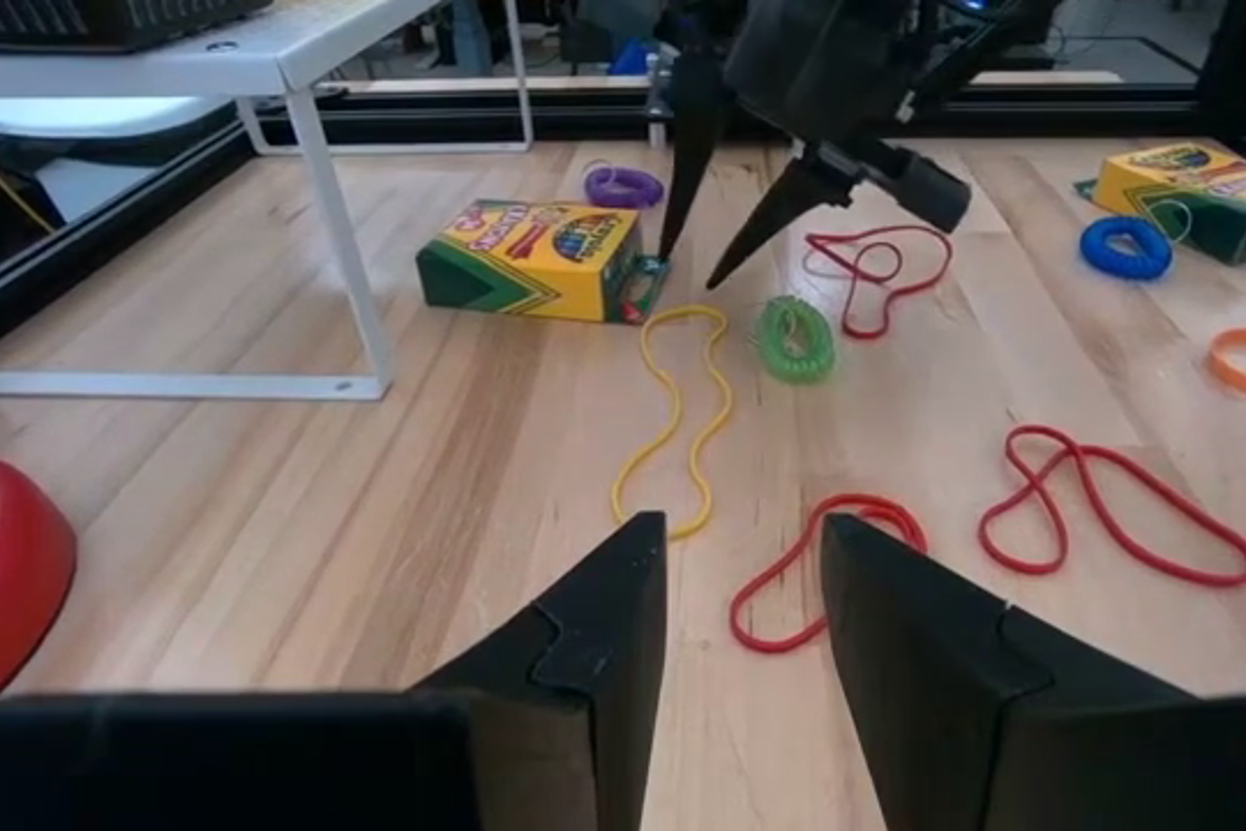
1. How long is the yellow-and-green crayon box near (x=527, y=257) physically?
Approximately 12.0 centimeters
